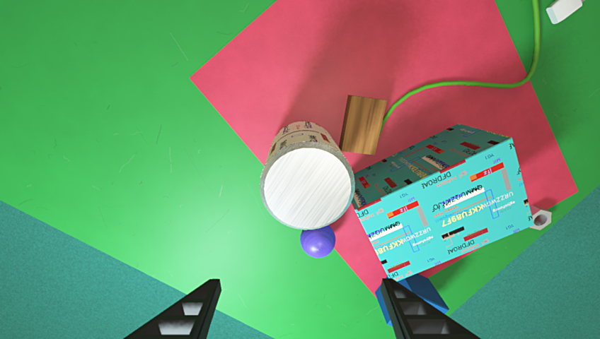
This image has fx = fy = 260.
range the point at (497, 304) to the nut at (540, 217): 126.7 cm
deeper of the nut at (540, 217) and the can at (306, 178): The nut
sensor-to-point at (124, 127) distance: 29.2 cm
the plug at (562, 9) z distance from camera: 25.8 cm
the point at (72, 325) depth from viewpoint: 123.9 cm
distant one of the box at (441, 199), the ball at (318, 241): The ball
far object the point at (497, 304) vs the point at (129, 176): The point at (497, 304)
